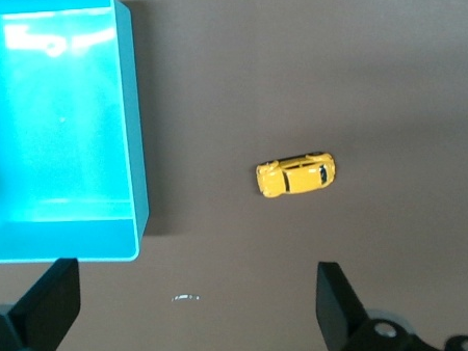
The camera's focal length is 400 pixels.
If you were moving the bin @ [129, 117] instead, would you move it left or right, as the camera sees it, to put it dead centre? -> right
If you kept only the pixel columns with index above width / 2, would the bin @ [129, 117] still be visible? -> no
